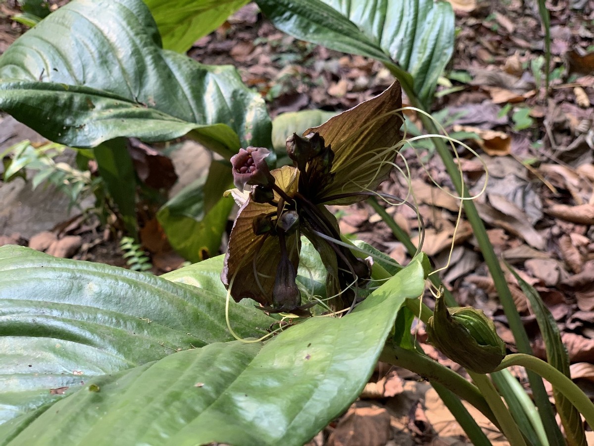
Prompt: Tell me the distance from the viewpoint to pixel (x=108, y=97).
(A) 444 mm (B) 686 mm
Response: B

Prompt: From where this photo was taken, how far away is the bat flower?
(A) 754 mm (B) 473 mm
Response: B

Prompt: The green plant stem at (x=436, y=375) closer than 660 mm to the lens?
(A) No (B) Yes
Response: B

Prompt: How far away does pixel (x=67, y=322) sit from the point where this was shot?
(A) 86 mm (B) 257 mm (C) 446 mm (D) 149 mm
Response: C

Prompt: What's the depth to the purple-green bud pod at (x=466, y=337)?
(A) 93 mm (B) 198 mm (C) 424 mm
Response: C

Prompt: Find the distance between pixel (x=120, y=295) and the camera.
(A) 286 mm (B) 479 mm (C) 171 mm (D) 102 mm
Response: B

